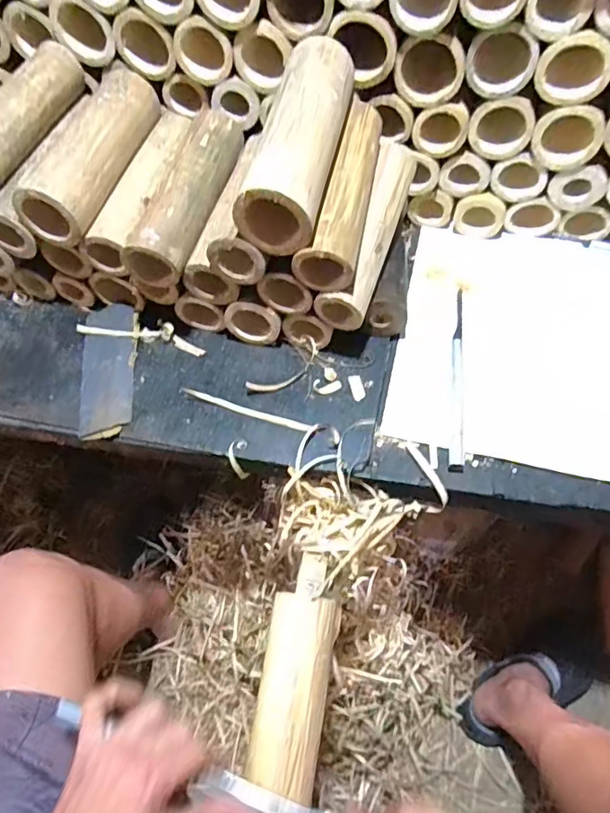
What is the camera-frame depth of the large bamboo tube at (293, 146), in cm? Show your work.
Edges: (332, 39), (261, 251)
Actual size across the view ≈ 17.6 cm
Apparent size = √((332 - 261)² + (251 - 39)²) = 224 px
Focal length ≈ 520 px
Distance = focal length × actual size / apparent size = 520 × 17.6 / 224 = 40.9 cm
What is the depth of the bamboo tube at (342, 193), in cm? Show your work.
Edges: (380, 115), (313, 291)
Actual size across the view ≈ 15.7 cm
Apparent size = √((380 - 313)² + (291 - 115)²) = 188 px
Distance = focal length × actual size / apparent size = 520 × 15.7 / 188 = 43.4 cm
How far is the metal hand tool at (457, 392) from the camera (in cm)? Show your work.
Edges: (458, 289), (457, 472)
Actual size across the view ≈ 16.5 cm
Apparent size = √((458 - 457)² + (472 - 289)²) = 183 px
Distance = focal length × actual size / apparent size = 520 × 16.5 / 183 = 46.9 cm
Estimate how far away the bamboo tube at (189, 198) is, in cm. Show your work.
Edges: (224, 114), (142, 283)
Actual size across the view ≈ 16.8 cm
Apparent size = √((224 - 142)² + (283 - 114)²) = 188 px
Distance = focal length × actual size / apparent size = 520 × 16.8 / 188 = 46.5 cm
